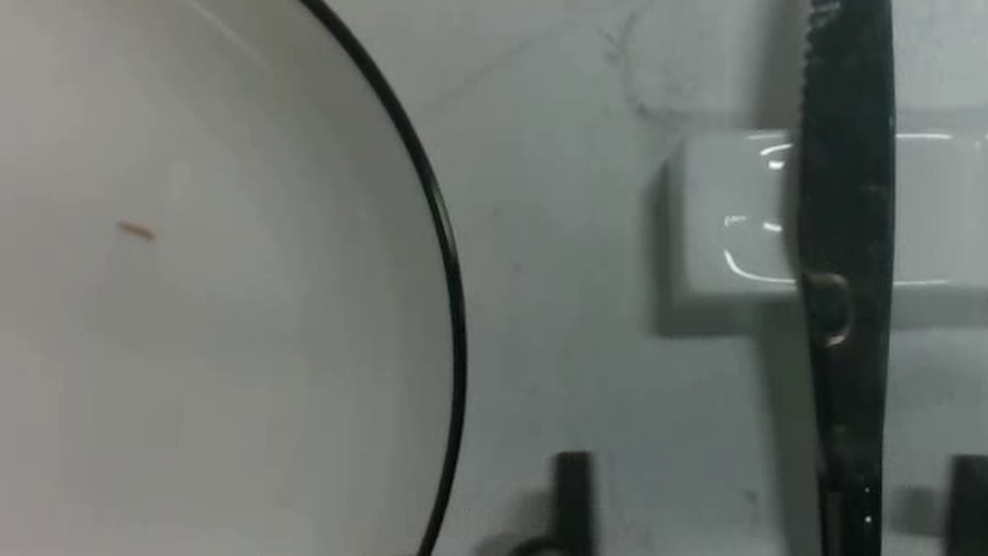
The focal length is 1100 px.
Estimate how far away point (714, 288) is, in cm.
19.7
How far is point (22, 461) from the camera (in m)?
0.208
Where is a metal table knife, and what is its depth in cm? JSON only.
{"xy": [848, 112], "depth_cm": 19.6}
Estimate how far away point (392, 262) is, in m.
0.208
